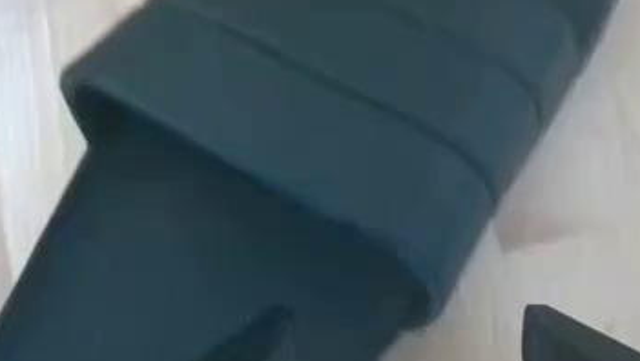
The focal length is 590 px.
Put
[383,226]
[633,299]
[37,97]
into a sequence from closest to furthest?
[383,226] → [633,299] → [37,97]

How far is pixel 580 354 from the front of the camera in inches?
2.97

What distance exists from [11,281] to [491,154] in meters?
0.150

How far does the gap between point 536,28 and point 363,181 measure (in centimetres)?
6.2

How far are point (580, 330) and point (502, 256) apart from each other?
0.089 meters

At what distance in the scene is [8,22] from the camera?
8.36 inches

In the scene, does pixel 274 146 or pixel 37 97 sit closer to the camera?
pixel 274 146

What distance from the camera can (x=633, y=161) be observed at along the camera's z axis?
171 millimetres

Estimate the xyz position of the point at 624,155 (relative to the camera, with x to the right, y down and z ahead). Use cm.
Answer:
(9.1, -0.8, 17.2)

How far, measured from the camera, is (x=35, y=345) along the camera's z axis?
0.141 meters

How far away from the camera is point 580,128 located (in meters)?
0.176

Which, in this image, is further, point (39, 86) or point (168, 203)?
point (39, 86)

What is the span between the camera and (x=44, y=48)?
208 mm

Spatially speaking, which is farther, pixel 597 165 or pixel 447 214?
pixel 597 165

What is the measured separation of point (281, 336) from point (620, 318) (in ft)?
0.395

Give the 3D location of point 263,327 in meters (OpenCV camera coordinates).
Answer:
(-0.008, 0.022, 0.087)

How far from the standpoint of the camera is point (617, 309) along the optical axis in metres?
0.161

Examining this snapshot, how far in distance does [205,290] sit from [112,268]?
0.078ft

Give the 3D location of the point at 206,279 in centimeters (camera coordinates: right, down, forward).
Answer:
(-2.6, 2.3, 14.0)

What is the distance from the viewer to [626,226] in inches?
6.56

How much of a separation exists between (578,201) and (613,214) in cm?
1.1

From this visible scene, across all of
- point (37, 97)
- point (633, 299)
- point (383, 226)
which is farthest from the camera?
point (37, 97)

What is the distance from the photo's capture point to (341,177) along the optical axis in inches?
5.24
